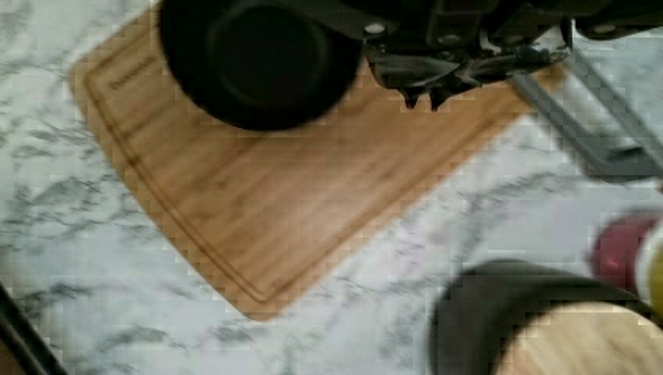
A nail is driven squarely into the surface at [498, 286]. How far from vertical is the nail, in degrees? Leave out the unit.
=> 90
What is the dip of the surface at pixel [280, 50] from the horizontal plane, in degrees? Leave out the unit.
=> 3
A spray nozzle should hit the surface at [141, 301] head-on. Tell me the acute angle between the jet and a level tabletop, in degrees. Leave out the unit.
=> 90
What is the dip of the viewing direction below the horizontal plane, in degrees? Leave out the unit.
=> 86
